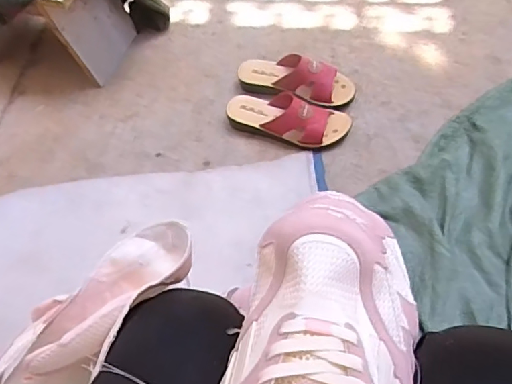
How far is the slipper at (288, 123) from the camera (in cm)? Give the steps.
Opposite edges: (230, 100), (346, 135)
Physical size parallel to the image plane ~ 22.2 cm
Size in pixels = sqrt((346 - 230)**2 + (135 - 100)**2) = 121 px
Focal length ~ 510 px
Depth = focal length * physical size / size in pixels = 510 * 22.2 / 121 = 93.6 cm
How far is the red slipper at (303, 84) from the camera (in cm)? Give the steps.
Opposite edges: (238, 67), (355, 90)
Physical size parallel to the image plane ~ 23.1 cm
Size in pixels = sqrt((355 - 238)**2 + (90 - 67)**2) = 119 px
Depth = focal length * physical size / size in pixels = 510 * 23.1 / 119 = 99.0 cm
